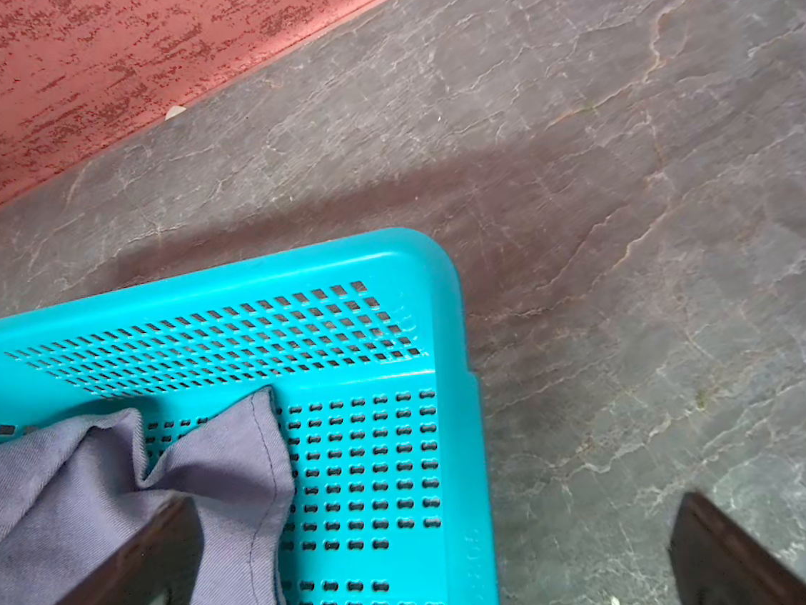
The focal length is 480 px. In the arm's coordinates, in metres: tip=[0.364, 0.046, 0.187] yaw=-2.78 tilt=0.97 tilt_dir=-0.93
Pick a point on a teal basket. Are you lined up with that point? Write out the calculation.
Teal basket: pixel (335, 323)
Going straight down, the gripper lands at: (564, 517)
Error right in the image ~ -0.101 m
Error up in the image ~ 0.086 m
Image right, in the arm's axes = (cos(yaw), sin(yaw)) = (cos(-2.78), sin(-2.78)) = (-0.935, -0.354)
Image up, in the arm's axes = (-sin(yaw), cos(yaw)) = (0.354, -0.935)
Move = error right * image right + error up * image up = -0.101 * (-0.935, -0.354) + 0.086 * (0.354, -0.935) = (0.125, -0.045) m
Goal = tip + move = (0.364, 0.046) + (0.125, -0.045) = (0.489, 0.001) m
Length of the move = sqrt(0.125**2 + (-0.045)**2) = 0.133 m
Lined up (within 0.02 m)? 0.133 >= 0.02, so no
